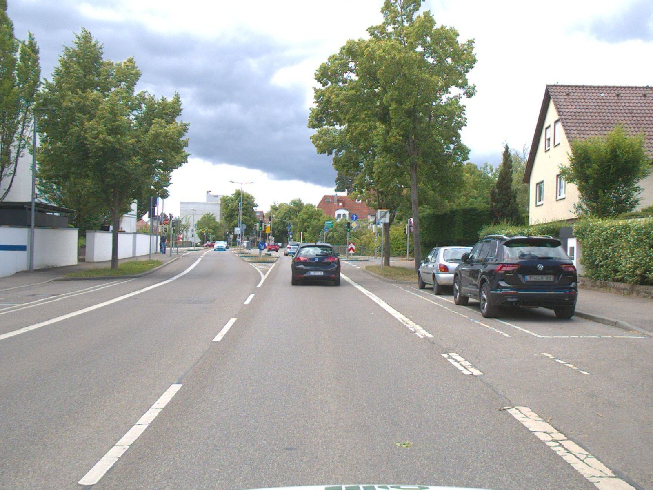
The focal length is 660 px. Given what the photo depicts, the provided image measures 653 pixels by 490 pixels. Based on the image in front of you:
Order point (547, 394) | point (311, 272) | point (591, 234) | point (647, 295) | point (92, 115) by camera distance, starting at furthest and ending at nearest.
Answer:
point (92, 115) → point (311, 272) → point (591, 234) → point (647, 295) → point (547, 394)

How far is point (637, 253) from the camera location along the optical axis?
1605 cm

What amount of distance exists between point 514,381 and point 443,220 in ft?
92.2

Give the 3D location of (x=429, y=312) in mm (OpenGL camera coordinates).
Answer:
(2296, -1433, -14653)

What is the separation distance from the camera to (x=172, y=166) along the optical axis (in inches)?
1090

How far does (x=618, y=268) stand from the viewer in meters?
17.3

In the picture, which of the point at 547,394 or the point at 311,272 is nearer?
the point at 547,394

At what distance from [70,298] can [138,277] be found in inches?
348

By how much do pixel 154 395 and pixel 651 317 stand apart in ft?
32.2

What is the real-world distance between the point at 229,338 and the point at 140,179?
16784 millimetres

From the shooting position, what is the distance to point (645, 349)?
9567mm

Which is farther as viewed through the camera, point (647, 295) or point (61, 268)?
point (61, 268)

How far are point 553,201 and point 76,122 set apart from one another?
2443 cm

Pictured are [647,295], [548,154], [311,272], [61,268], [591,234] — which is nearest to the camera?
[647,295]

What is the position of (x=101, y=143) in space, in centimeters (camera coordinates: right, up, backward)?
(-846, 361, -2494)

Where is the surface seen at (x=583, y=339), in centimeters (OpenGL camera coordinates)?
(411, -144, -1047)

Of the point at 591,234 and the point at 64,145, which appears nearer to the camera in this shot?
the point at 591,234

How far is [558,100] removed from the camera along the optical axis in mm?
35033

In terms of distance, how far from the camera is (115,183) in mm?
26210

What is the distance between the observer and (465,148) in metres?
25.6

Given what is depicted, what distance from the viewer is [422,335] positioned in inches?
432

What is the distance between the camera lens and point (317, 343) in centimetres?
1004

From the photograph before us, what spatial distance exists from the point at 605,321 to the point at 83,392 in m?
9.86
